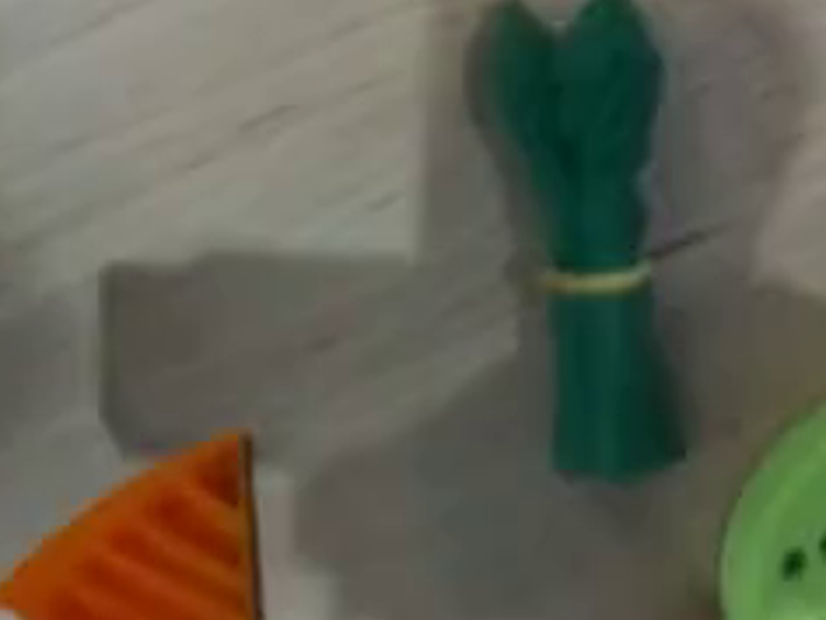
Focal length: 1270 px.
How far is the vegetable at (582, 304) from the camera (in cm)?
25.3
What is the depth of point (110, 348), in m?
0.28
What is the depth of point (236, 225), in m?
0.27
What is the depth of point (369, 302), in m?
0.28
